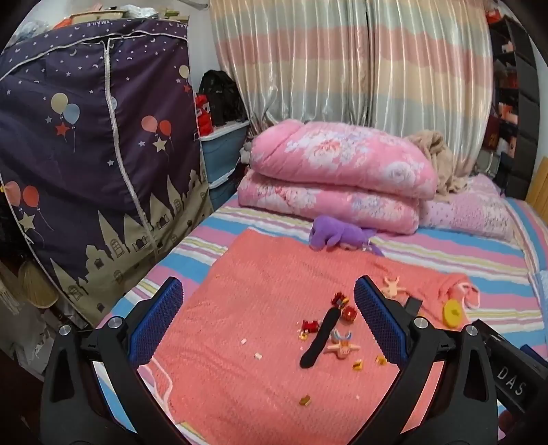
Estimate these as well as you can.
[request] How far away from the viewer does point 124,205 sit?
a) 1.91 m
b) 0.85 m
c) 2.86 m
d) 1.28 m
[reply] b)
[request] So how far away from us is point 151,275 in this picture?
a) 1.04 m
b) 1.85 m
c) 0.58 m
[reply] c)
[request] Please compute the straight-line distance between point 154,361 and point 151,275.
a) 1.61 m
b) 0.30 m
c) 0.52 m
d) 0.92 m
[reply] b)
[request] Along the viewing direction, how far away is point 240,245?
a) 0.44 m
b) 0.67 m
c) 1.03 m
d) 0.29 m
[reply] b)
[request] I need to know: is point 110,294 nearer the camera than point 154,361 is?
a) No
b) Yes
[reply] a)
[request] What is the true 3D distance from point 446,204 to point 110,294?
a) 0.94 m
b) 1.61 m
[reply] b)
[request] What's the camera depth reading for point 446,204?
a) 0.40 m
b) 0.63 m
[reply] b)
[request] What is the depth value of point 284,107?
a) 0.87 m
b) 1.52 m
[reply] b)
